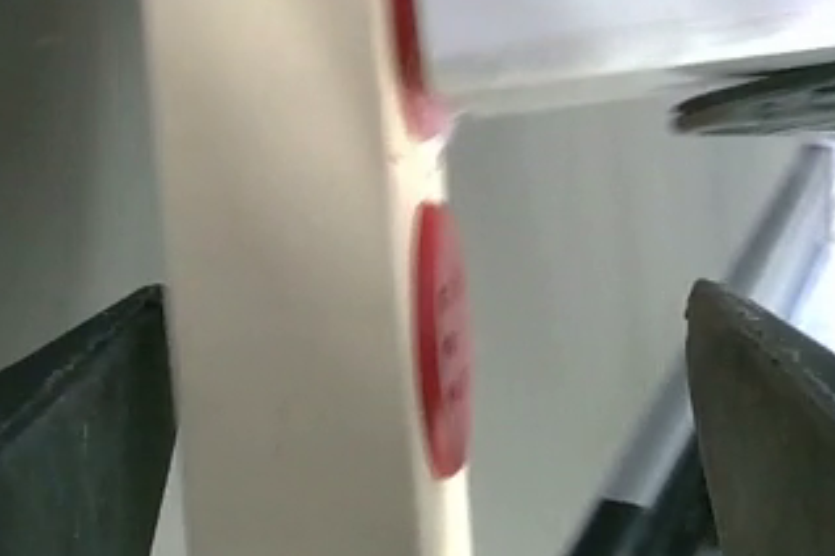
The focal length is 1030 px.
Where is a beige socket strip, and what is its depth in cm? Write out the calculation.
Location: (326, 538)
Edges: (159, 153), (408, 133)
Size in the image = sqrt((408 - 159)**2 + (153 - 133)**2) = 250 px
Real size ~ 2.9 cm
Distance = focal length * real size / size in the image = 1030 * 2.9 / 250 = 11.9 cm
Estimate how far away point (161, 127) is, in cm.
11.8
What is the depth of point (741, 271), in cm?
55.9
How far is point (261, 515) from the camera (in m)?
0.117
